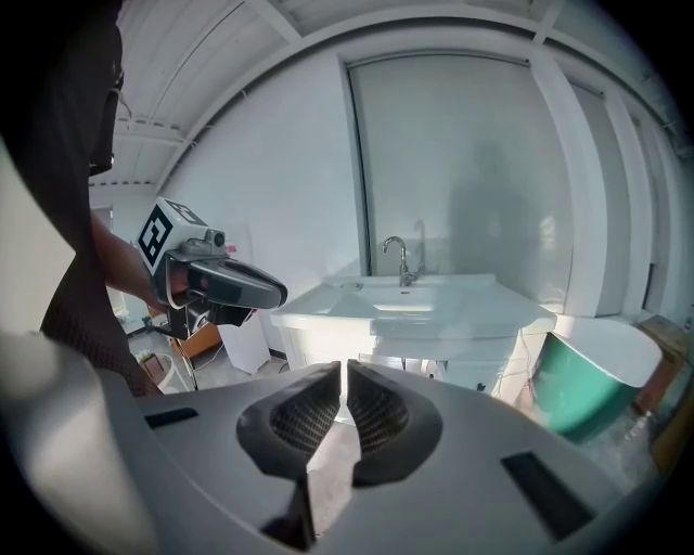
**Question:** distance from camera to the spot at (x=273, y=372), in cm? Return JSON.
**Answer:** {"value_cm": 124.2}

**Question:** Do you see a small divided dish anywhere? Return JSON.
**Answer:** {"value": false}

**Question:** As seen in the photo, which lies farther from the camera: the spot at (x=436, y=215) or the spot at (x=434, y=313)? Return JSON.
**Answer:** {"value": "spot at (x=436, y=215)"}

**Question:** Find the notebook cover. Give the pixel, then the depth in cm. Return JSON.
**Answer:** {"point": null, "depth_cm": null}

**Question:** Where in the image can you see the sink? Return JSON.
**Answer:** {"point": [412, 302]}

